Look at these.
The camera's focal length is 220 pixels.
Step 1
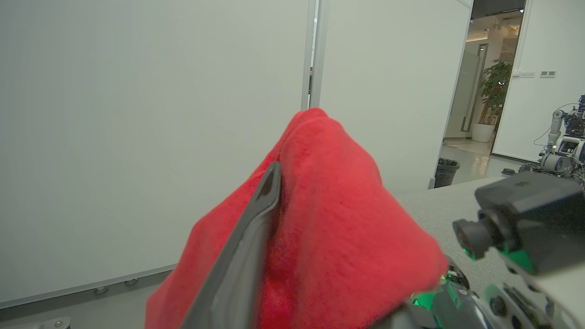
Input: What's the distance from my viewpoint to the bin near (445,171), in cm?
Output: 145.7
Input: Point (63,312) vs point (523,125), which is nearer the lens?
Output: point (63,312)
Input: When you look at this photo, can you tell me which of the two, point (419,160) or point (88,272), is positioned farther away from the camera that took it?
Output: point (419,160)
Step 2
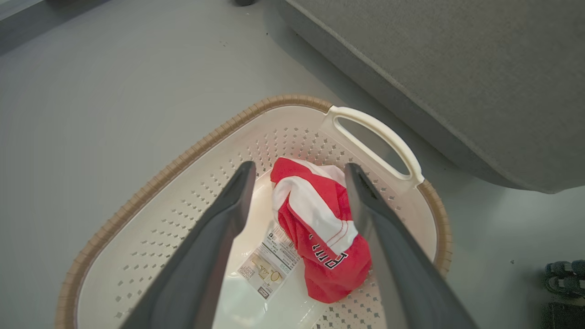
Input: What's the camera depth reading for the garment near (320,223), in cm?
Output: 22.9
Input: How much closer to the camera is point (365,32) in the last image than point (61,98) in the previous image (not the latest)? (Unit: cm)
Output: 21.8
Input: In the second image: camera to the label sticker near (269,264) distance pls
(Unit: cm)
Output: 30.5
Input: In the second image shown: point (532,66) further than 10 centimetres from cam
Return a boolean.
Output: true
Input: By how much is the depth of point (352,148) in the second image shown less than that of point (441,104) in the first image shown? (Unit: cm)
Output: 103.5
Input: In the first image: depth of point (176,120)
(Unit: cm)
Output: 63.9
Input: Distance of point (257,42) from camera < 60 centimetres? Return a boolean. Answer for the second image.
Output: true
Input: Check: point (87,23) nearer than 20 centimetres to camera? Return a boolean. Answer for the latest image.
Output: false
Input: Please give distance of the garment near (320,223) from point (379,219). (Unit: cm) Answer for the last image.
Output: 16.0
